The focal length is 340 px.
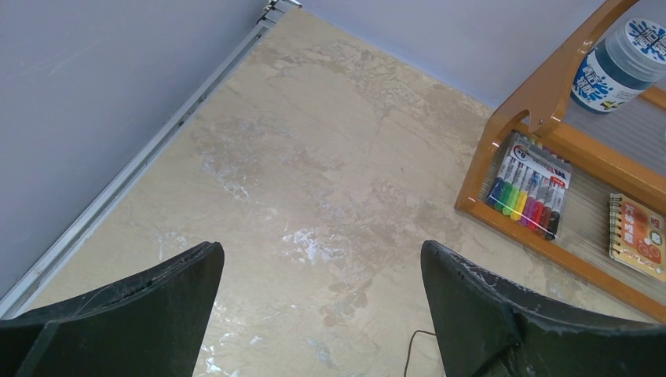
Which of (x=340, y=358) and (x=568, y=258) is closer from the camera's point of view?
(x=340, y=358)

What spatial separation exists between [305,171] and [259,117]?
10.2cm

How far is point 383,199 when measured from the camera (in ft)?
1.474

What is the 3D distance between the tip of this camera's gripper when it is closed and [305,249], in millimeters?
263

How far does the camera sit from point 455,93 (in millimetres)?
546

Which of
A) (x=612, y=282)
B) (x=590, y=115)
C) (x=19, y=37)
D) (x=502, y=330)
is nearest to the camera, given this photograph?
(x=502, y=330)

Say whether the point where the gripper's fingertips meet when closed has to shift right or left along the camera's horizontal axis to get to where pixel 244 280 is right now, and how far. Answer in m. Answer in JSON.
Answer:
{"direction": "left", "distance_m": 0.098}

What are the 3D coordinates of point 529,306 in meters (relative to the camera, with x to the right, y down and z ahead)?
(0.044, 0.026, 0.077)

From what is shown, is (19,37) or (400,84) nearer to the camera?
(19,37)

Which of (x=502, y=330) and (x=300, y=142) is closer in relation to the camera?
(x=502, y=330)

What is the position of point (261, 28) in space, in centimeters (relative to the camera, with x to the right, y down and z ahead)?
(-12.4, -26.5, 54.5)

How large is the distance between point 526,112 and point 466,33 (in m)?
0.157

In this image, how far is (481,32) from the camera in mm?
466

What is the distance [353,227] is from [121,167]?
31.3 centimetres

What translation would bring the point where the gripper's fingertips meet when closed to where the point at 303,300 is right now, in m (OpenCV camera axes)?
(-0.032, 0.098, 0.235)

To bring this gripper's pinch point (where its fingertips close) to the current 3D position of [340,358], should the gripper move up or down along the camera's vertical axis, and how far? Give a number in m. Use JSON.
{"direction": "down", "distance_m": 0.157}

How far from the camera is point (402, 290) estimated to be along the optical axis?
1.337ft

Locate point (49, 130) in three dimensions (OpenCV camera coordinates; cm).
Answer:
(-28.1, -5.9, 32.5)

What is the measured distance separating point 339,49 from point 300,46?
2.46 inches

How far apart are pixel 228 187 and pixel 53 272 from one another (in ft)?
0.655

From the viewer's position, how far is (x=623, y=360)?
48mm

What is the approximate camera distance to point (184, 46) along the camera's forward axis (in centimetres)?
44.4

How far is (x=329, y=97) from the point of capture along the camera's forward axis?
1.634 ft

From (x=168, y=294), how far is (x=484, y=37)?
20.22 inches

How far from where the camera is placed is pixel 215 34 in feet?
1.607

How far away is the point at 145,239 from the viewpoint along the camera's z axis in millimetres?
378

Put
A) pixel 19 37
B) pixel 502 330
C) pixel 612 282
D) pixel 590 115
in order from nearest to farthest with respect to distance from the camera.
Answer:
1. pixel 502 330
2. pixel 19 37
3. pixel 590 115
4. pixel 612 282
